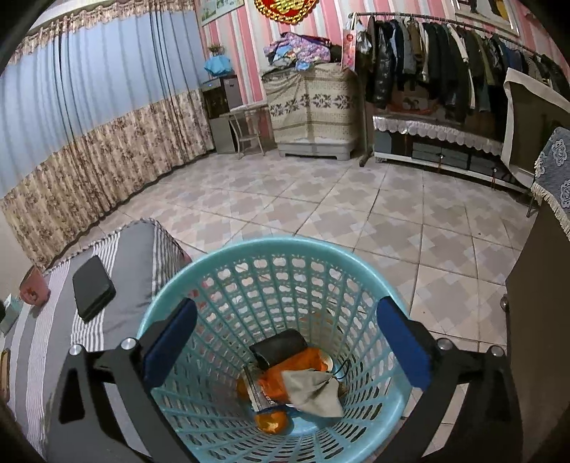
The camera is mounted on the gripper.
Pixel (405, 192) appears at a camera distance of 1.3 meters.
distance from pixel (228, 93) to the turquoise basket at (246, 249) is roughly 2.7 meters
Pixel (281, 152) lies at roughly 2.1 meters from the camera.
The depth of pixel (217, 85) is 2.1 meters.
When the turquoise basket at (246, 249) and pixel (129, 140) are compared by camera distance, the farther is pixel (129, 140).
